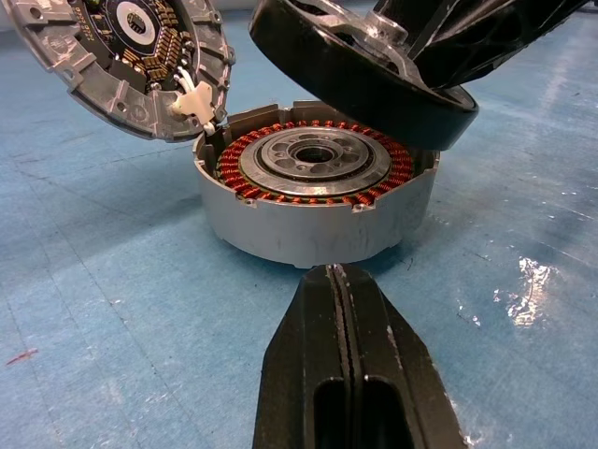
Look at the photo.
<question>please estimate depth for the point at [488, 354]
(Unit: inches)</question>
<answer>~5 inches.</answer>
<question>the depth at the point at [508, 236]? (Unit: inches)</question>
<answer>~6 inches.</answer>
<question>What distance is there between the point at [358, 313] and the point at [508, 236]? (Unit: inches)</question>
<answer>~5 inches.</answer>
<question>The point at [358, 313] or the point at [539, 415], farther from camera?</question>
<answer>The point at [539, 415].</answer>
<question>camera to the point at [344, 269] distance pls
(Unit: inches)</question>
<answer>~4 inches.</answer>
